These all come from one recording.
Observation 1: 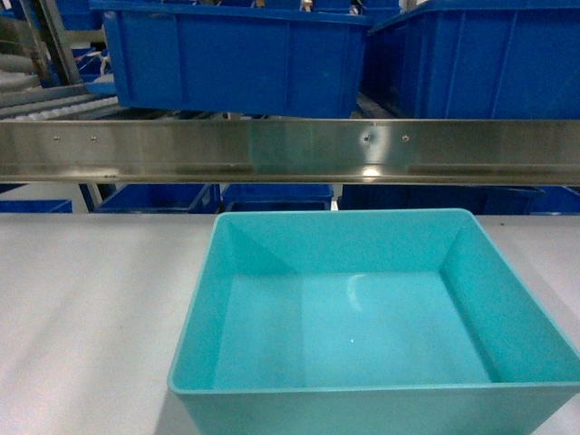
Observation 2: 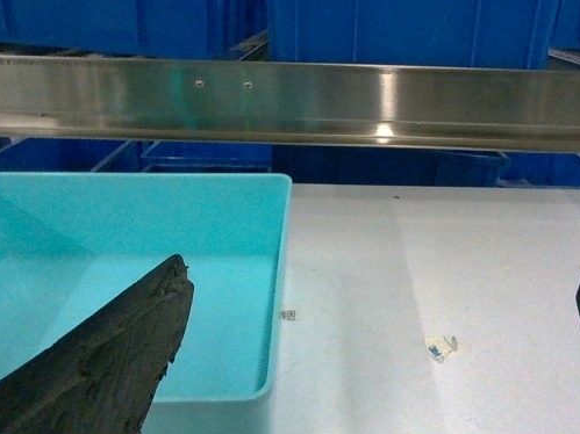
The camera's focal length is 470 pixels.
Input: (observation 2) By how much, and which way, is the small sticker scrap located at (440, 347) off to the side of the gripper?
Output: Right 0.074 meters
